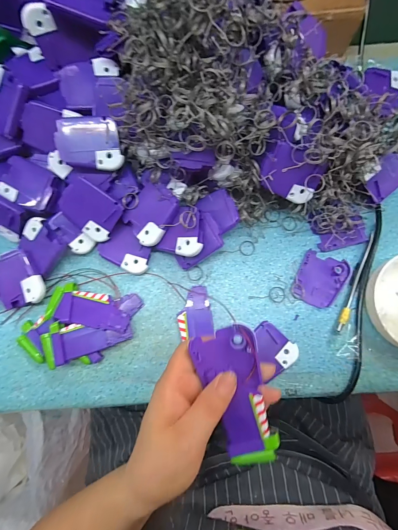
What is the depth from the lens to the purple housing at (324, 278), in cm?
31.3
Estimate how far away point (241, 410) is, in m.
0.221
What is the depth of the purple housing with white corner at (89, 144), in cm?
28.4
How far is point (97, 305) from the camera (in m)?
0.298
